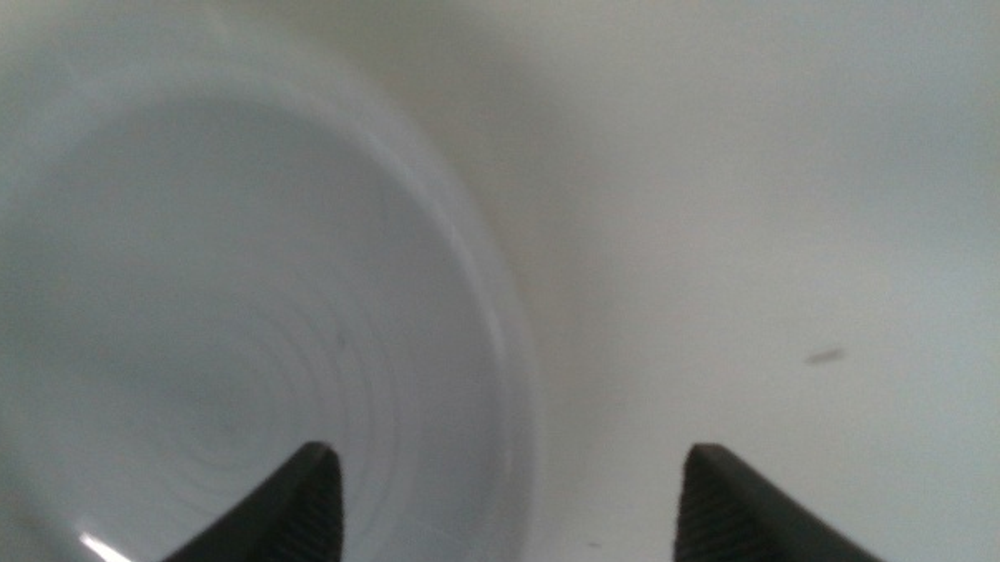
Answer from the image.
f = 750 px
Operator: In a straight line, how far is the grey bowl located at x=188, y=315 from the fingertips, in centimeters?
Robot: 11.2
